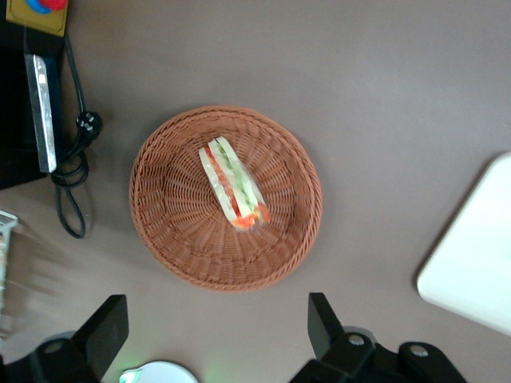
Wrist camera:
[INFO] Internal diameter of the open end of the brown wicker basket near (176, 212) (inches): 10.8 inches
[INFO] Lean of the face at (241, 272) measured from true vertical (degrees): 39°
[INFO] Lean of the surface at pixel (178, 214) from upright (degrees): 86°
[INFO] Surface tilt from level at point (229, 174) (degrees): 54°
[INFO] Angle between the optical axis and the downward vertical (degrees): 17°
